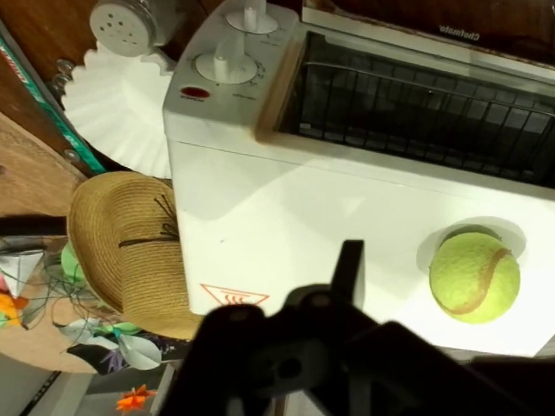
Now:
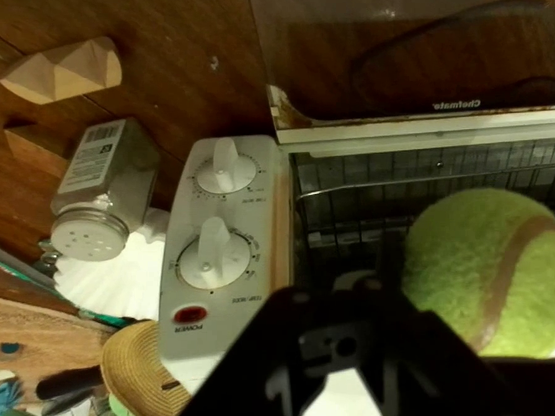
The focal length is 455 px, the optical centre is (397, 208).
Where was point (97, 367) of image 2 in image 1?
[60, 217]
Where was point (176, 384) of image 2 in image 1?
[135, 240]
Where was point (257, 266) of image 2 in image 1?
[260, 82]
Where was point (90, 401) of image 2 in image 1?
[42, 254]
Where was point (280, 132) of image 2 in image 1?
[305, 9]
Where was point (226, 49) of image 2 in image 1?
out of view
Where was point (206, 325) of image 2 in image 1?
[207, 102]
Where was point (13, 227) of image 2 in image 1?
[40, 38]
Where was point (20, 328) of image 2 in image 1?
[7, 147]
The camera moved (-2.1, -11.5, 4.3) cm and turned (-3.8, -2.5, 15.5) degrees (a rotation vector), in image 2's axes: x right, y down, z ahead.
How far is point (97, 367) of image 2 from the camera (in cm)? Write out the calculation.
In image 1: (60, 217)
Lens distortion: small
Without the rotation = (60, 217) rotated by (3.8, 2.5, -15.5) degrees = (101, 271)
Parallax in y = 271 - 367 = -96 px
Pixels from centre = 271 - 208 = 63 px
Depth = (focal length * move down - pixels from centre * move ahead) / parallax = (455 * (-11.5) - 63 * 4.3) / (-96) = (-5232.5 - 270.9) / (-96) = -5503.4 / (-96) = 57.3 cm
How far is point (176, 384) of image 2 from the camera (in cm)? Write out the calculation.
In image 1: (135, 240)
Lens distortion: small
Without the rotation = (135, 240) rotated by (3.8, 2.5, -15.5) degrees = (176, 274)
Parallax in y = 274 - 384 = -110 px
Pixels from centre = 274 - 208 = 66 px
Depth = (focal length * move down - pixels from centre * move ahead) / parallax = (455 * (-11.5) - 66 * 4.3) / (-110) = (-5232.5 - 283.8) / (-110) = -5516.3 / (-110) = 50.1 cm
